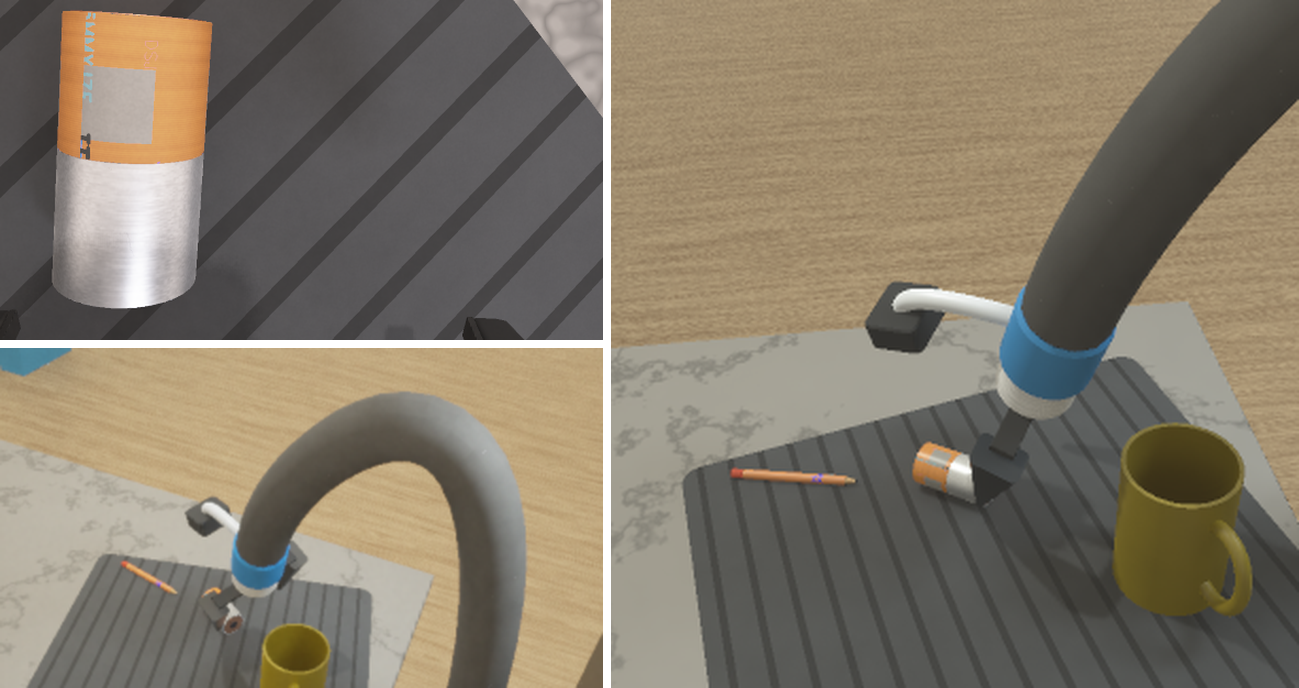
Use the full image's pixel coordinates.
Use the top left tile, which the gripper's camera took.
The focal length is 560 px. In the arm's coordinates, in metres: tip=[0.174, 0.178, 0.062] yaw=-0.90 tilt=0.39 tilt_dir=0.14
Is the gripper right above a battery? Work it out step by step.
Battery: at (129, 156)
Going straight down, the gripper lands at: (216, 254)
Offset right in the picture ≈ -0.023 m
Offset up in the picture ≈ 0.036 m
Picture right, in the arm's axes = (cos(yaw), sin(yaw)) = (cos(-0.90), sin(-0.90)) = (0.622, -0.783)
Picture up, in the arm's axes = (-sin(yaw), cos(yaw)) = (0.783, 0.622)
Move = offset right × picture right + offset up × picture up = -0.023 × (0.622, -0.783) + 0.036 × (0.783, 0.622) = (0.014, 0.040) m
Goal = tip + move = (0.174, 0.178) + (0.014, 0.040) = (0.188, 0.218) m
Distance to move = √(0.014² + 0.040²) = 0.042 m
Lined up (within 0.02 m)? 0.042 ≥ 0.02, so no
